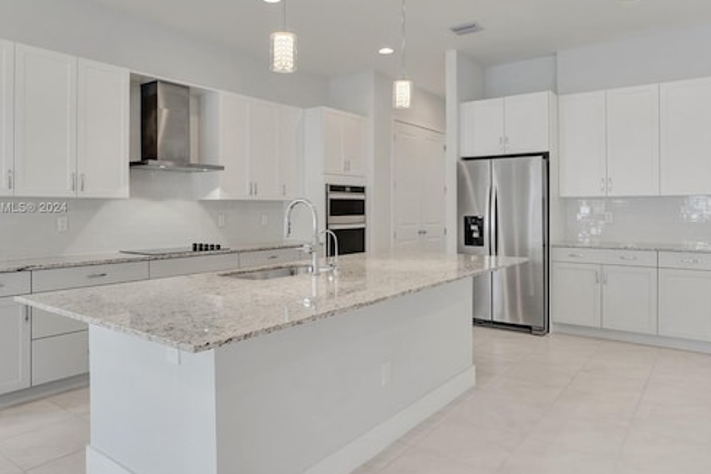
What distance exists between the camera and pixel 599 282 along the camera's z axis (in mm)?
4861

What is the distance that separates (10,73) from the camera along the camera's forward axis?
10.7 ft

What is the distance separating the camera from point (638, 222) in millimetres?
5101

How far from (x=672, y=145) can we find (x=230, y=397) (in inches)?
177

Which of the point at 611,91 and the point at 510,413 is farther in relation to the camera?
the point at 611,91

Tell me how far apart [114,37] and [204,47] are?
921 millimetres

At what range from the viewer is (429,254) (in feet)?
12.4

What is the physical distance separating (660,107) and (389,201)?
296 cm

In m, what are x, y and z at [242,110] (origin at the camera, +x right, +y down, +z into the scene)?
(-1.06, -1.20, 4.88)

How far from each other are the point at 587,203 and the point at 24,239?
4.97m

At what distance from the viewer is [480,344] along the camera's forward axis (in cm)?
472

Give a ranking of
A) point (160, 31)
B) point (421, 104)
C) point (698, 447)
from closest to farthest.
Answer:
point (698, 447) → point (160, 31) → point (421, 104)

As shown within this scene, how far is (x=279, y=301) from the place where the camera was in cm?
205

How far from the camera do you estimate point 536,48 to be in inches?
207

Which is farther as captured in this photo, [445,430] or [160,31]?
[160,31]

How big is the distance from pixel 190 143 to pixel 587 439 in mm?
3729

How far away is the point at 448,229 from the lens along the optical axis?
5552 millimetres

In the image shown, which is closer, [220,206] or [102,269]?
[102,269]

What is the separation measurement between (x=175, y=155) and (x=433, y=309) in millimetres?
2520

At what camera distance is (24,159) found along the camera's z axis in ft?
11.1

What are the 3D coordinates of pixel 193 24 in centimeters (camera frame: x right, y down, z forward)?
(-140, -184, 443)

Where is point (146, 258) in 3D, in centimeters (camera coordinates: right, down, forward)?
(-150, 15, 377)

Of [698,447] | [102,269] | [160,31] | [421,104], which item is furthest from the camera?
[421,104]
